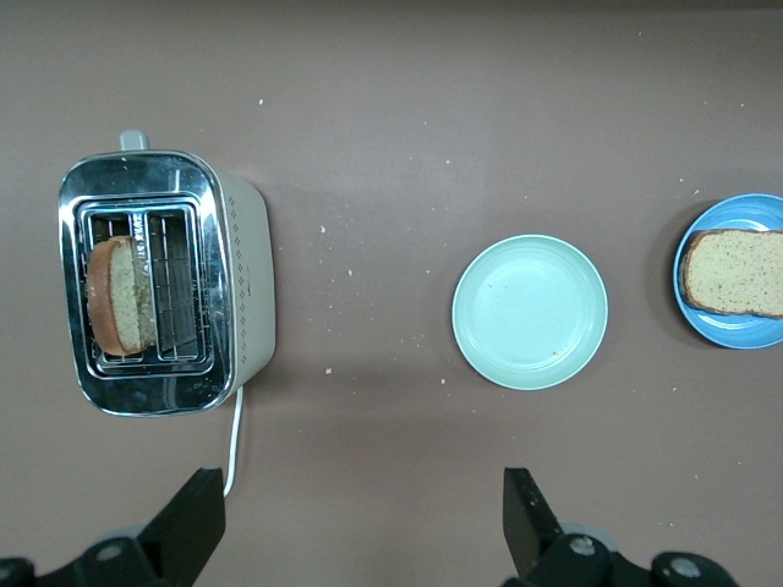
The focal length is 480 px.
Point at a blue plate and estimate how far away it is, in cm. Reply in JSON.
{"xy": [531, 306], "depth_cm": 61.2}
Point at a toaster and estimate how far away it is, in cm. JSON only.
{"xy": [197, 223], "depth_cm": 42.8}
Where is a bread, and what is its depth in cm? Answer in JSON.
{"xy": [118, 284], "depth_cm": 40.0}
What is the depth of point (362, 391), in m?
0.63
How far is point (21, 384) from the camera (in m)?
0.62
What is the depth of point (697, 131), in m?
0.60
